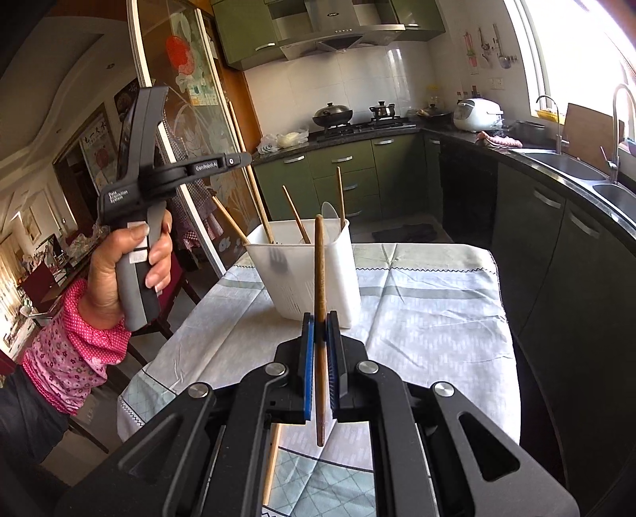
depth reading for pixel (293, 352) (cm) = 9.5
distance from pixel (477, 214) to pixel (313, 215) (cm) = 121.2
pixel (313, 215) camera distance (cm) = 189.6
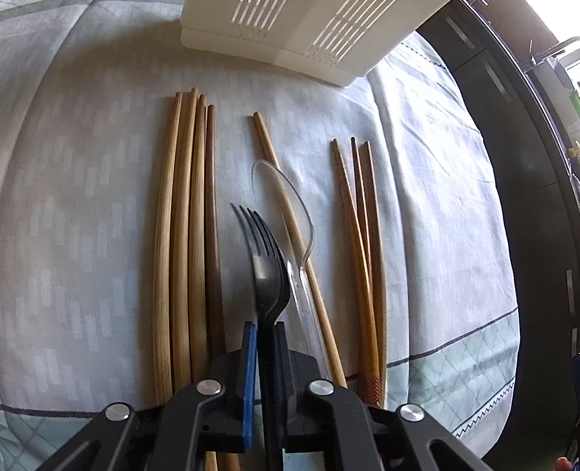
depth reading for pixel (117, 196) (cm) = 11.5
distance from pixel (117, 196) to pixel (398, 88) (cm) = 25.7
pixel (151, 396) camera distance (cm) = 10.0
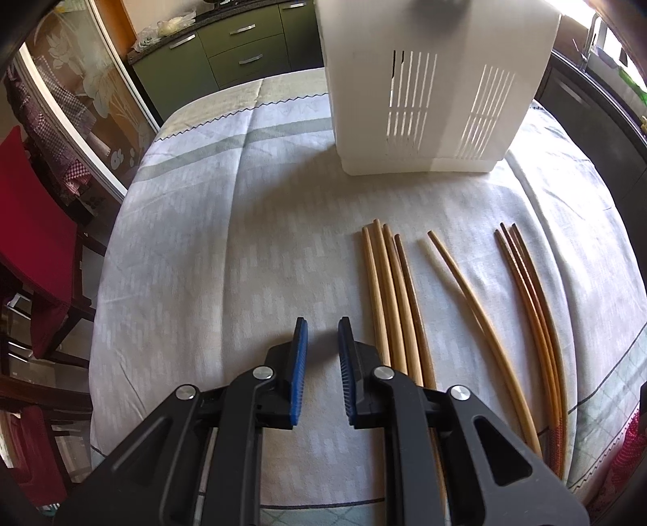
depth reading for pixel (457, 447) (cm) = 4.4
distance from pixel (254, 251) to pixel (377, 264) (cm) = 7.6
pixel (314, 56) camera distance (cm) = 118.3
